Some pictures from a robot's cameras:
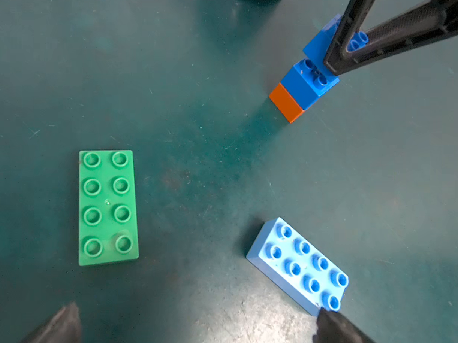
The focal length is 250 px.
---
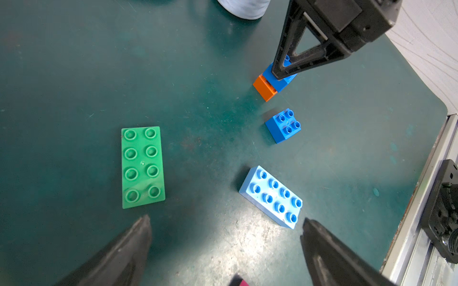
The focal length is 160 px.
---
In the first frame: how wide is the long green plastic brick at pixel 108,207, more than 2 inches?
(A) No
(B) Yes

A

